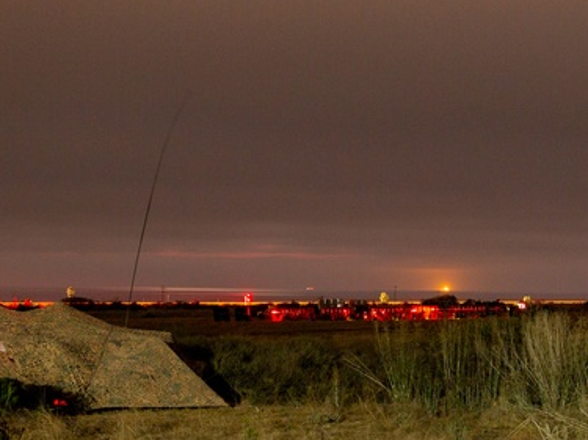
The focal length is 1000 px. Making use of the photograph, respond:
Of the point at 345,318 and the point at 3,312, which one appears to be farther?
the point at 345,318

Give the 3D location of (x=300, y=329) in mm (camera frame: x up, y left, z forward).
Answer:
(-4375, -269, 39820)

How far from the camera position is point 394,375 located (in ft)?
50.4

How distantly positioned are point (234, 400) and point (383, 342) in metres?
8.98

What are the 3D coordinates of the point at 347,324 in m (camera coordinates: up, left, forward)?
(-4.64, -2.35, 43.94)

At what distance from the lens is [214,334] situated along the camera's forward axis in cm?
3533

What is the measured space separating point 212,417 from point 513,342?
6.02m

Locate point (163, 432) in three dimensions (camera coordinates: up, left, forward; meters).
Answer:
(-2.68, 1.61, 12.73)

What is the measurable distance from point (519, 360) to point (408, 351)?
7.45 metres

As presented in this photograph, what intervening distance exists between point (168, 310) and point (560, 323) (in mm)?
51656

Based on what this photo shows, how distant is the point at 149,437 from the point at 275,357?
8.10 m

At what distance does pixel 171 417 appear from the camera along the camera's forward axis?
14.2 metres

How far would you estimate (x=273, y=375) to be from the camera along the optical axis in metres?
18.2

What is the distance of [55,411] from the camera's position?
47.2 feet

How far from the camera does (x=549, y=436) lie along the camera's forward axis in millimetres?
10871

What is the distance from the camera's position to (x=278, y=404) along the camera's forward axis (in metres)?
15.2

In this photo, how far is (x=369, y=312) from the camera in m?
54.9

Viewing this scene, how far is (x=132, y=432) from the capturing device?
41.1 feet

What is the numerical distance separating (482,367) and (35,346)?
702cm
